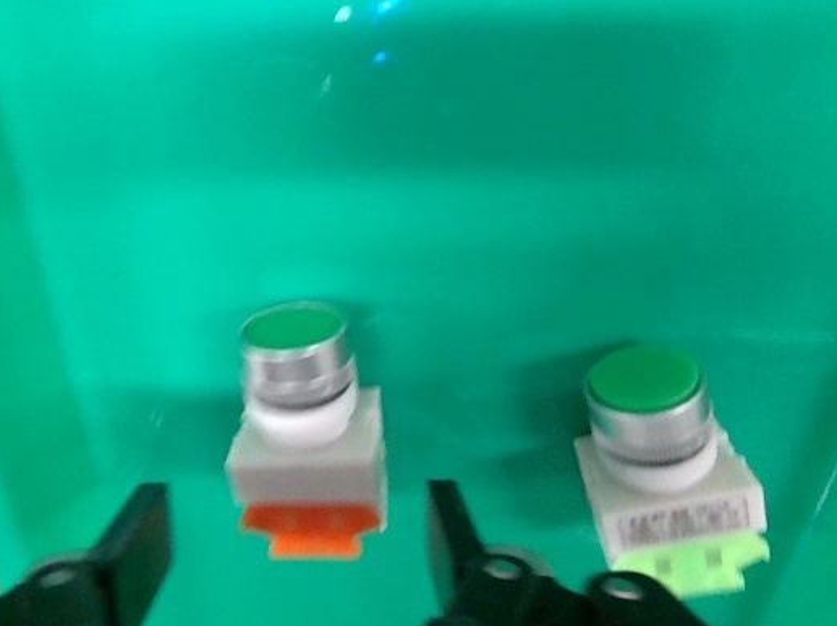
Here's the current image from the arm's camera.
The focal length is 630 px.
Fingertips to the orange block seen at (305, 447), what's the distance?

27 millimetres in a straight line.

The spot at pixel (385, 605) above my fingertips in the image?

No.

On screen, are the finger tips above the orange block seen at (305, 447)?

No.

